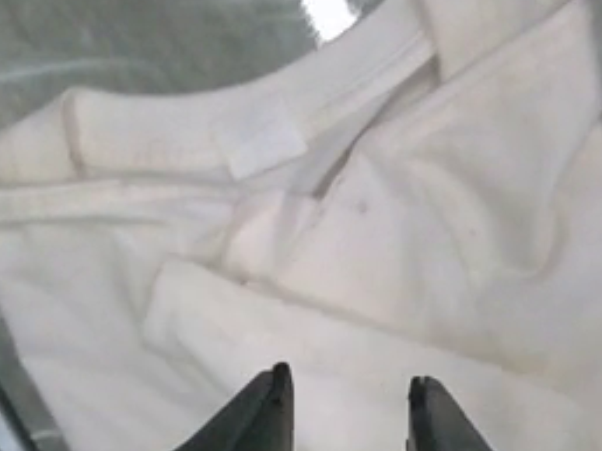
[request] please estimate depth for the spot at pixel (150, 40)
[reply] ~35.6 cm
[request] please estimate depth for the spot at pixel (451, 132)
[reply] ~34.2 cm
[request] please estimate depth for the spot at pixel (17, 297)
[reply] ~35.0 cm
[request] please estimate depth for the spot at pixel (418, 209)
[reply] ~34.8 cm
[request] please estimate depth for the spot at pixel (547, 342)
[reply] ~34.9 cm
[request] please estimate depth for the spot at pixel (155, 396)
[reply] ~35.6 cm
